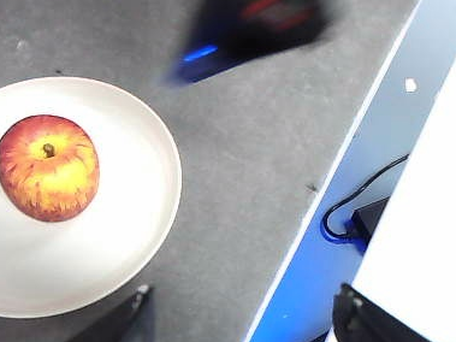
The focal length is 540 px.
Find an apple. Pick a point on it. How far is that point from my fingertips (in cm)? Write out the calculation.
Where the fingertips would meet: pixel (245, 303), depth ≈ 13.3 cm
Apple: pixel (48, 174), depth ≈ 38.4 cm
Ahead = object depth - fingertip depth = 38.4 - 13.3 = 25.1 cm
Right of the fingertips ≈ -13.8 cm
Down from the fingertips ≈ -4.0 cm
Total distance = √(ahead² + right² + down²) = √(25.1² + (-13.8)² + (-4.0)²) = 28.9 cm
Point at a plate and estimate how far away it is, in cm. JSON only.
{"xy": [0, 261], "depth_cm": 40.3}
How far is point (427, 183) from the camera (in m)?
0.443
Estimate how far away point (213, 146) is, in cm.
45.9
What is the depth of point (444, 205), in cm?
43.6
